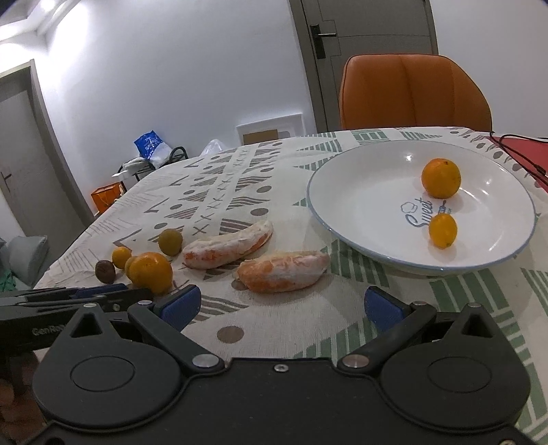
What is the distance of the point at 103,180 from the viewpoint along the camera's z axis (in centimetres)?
211.0

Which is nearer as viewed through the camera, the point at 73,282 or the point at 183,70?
the point at 73,282

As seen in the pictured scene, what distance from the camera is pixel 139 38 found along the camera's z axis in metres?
1.294

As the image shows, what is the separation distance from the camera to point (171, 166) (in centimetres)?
54.3

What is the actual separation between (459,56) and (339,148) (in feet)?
4.309

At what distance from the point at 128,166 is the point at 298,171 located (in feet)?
6.376

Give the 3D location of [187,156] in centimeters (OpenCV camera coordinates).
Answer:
(-73.7, -54.5, 186.1)

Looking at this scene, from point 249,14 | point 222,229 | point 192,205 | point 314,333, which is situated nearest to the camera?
point 314,333

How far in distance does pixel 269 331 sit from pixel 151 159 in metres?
1.866

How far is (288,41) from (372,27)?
0.540 m

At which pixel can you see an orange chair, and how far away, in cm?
[412, 92], 60.2 cm

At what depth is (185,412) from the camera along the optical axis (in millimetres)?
38

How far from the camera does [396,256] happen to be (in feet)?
0.580

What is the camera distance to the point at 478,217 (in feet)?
0.602

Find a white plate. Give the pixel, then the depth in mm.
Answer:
(359, 195), 247 mm

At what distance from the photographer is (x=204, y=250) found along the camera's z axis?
0.690 ft

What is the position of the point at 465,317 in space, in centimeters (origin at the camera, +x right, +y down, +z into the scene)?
(6.2, 3.1, 6.6)

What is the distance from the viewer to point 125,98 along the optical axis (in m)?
1.606

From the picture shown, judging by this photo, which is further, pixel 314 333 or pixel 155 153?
pixel 155 153
